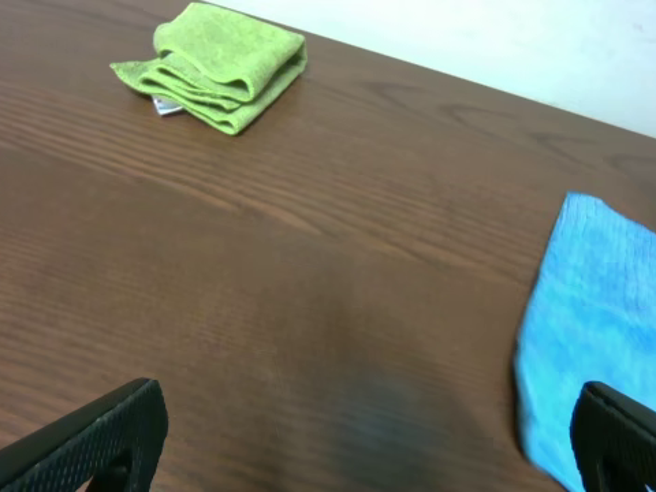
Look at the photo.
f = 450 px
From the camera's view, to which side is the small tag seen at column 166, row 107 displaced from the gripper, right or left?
Left.
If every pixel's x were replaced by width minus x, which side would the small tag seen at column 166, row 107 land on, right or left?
Right.
